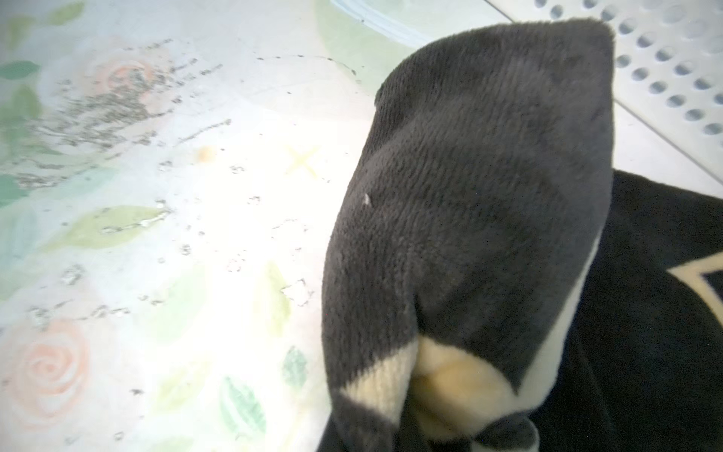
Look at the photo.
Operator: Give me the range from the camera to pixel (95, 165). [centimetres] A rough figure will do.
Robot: about 17 cm
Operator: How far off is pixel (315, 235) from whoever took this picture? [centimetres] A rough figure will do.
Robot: about 16 cm
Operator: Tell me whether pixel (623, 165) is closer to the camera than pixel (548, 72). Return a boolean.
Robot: false
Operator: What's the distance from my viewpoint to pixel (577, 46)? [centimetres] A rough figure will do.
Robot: about 7 cm
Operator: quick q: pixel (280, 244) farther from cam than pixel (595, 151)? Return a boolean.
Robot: true
